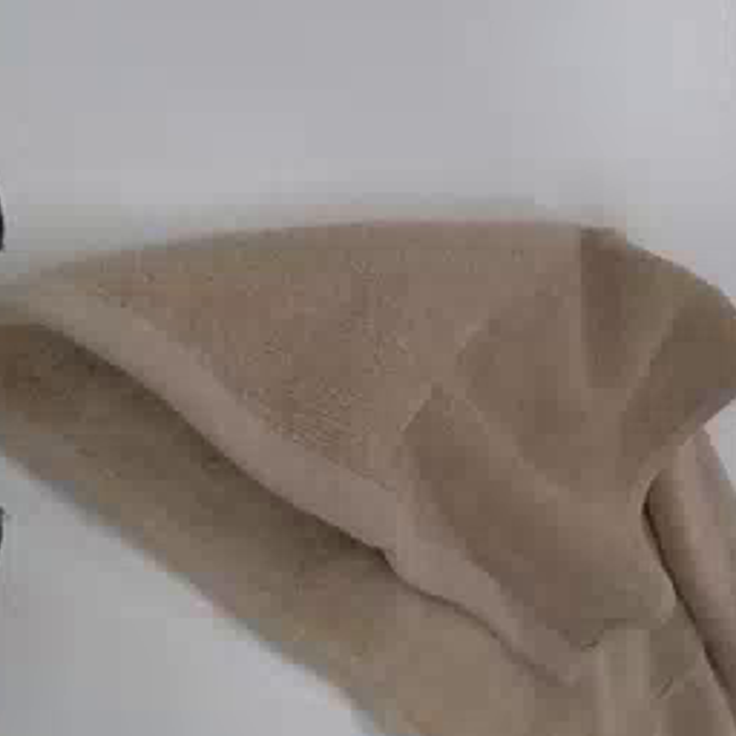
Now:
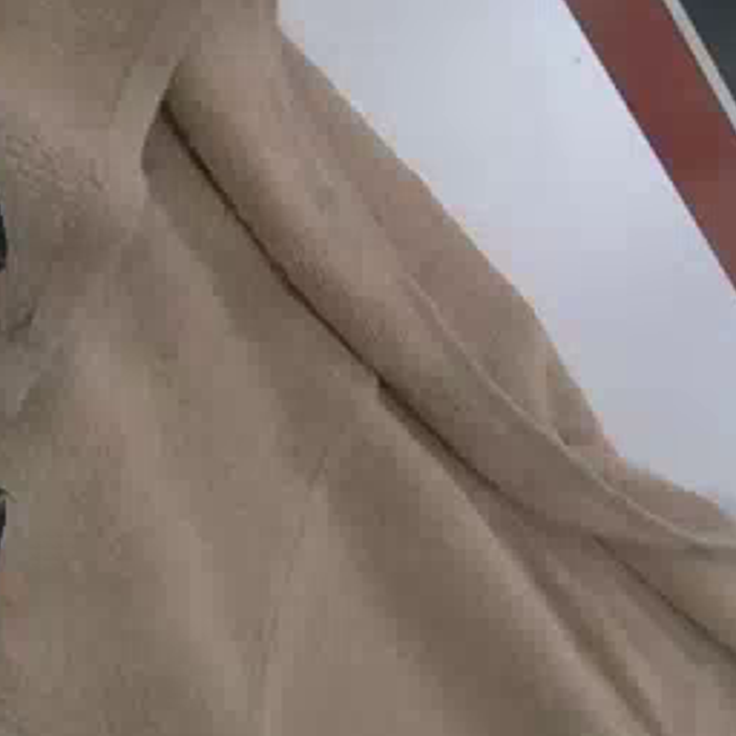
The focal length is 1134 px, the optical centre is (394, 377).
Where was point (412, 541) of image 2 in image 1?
[703, 733]
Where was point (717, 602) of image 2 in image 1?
out of view
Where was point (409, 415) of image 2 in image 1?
[708, 647]
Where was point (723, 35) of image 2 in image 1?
out of view
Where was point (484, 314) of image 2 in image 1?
out of view
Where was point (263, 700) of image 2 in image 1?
out of view
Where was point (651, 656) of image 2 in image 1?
out of view
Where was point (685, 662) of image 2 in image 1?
out of view
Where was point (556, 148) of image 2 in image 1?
out of view
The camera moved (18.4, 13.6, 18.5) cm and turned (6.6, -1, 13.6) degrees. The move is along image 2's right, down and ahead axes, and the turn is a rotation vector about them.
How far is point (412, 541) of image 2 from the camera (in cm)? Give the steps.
In image 1: (703, 733)
Lens distortion: small
Corrected for the turn = (703, 733) rotated by (-6.6, 1, -13.6) degrees = (832, 793)
Disparity in x = 832 - 412 = 420 px
Pixels from centre = 832 - 394 = 438 px
Depth = (focal length · move right - pixels from centre · move ahead) / disparity = (1134 · 18.4 - 438 · 18.5) / 420 = (20865.6 - 8103) / 420 = 12762.6 / 420 = 30.4 cm
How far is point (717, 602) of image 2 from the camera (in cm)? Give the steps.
In image 1: out of view, so can't triangulate
Depth ≈ 40.7 cm
